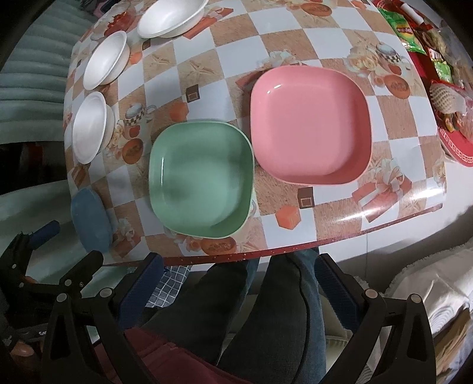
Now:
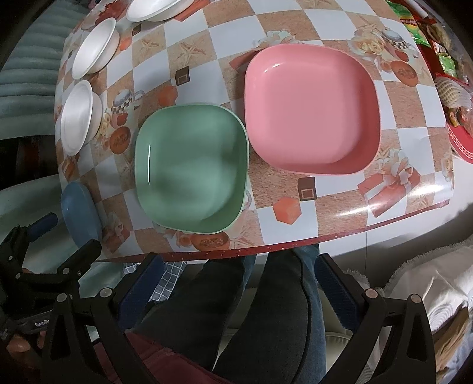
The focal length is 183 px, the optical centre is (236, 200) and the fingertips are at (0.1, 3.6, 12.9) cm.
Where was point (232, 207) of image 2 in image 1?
[239, 215]
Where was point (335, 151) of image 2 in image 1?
[331, 163]
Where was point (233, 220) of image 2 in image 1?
[240, 226]
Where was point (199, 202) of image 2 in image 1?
[208, 210]
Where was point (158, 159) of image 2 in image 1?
[170, 170]
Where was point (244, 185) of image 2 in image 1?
[250, 195]
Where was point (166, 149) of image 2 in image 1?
[178, 162]
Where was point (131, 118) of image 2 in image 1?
[143, 131]
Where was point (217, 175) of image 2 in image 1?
[225, 186]
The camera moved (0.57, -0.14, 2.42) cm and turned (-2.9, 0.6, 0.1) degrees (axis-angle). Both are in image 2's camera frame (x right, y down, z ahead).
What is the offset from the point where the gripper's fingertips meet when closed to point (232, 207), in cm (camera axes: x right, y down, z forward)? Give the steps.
Same point in image 1: (239, 215)
Lens distortion: small
Without the rotation = (239, 215) rotated by (2.9, -0.6, -0.1) degrees = (237, 206)
Parallax in x = 237 − 232 = 5 px, too small to triangulate
Estimated depth ≈ 20.5 cm
Right of the camera = (x − centre x) × depth / focal length = (232 − 236) × 20.5 / 183 = -0.4 cm
Down from the camera = (y − centre y) × depth / focal length = (207 − 200) × 20.5 / 183 = 0.8 cm
Offset = (right, down, depth) − fingertips = (-0.4, 0.8, 20.5) − (0.1, 3.6, 12.9) = (-0.5, -2.8, 7.6) cm
Between the fingers? no
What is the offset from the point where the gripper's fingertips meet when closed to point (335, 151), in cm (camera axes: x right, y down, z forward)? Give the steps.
Same point in image 1: (331, 163)
Lens distortion: too large to triangulate
Estimated depth ≈ 17.6 cm
Right of the camera ≈ 11.0 cm
Down from the camera ≈ -5.5 cm
Offset = (right, down, depth) − fingertips = (11.0, -5.5, 17.6) − (0.1, 3.6, 12.9) = (10.9, -9.1, 4.7) cm
Between the fingers? no
